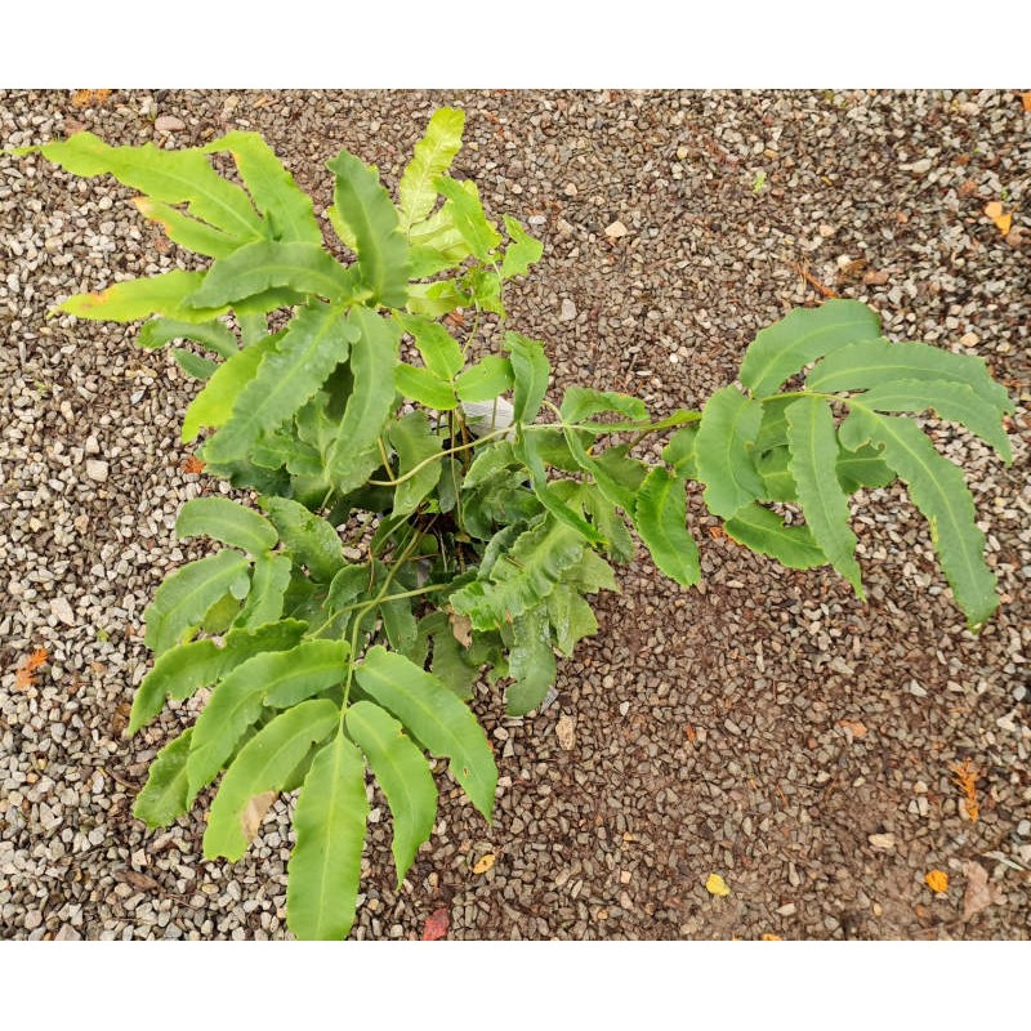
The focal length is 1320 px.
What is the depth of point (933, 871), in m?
1.356
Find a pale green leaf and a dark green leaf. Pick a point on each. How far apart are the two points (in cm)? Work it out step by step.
Pale green leaf: at (164, 179), depth ≈ 86.7 cm
Dark green leaf: at (397, 779), depth ≈ 91.6 cm
Gap across the image ≈ 42.8 cm
Depth gap = 91.6 − 86.7 = 4.9 cm
Straight-line distance = √(gap across the image² + depth gap²) = √(42.8² + 4.9²) = 43.1 cm
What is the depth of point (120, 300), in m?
0.862
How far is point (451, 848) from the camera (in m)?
1.365
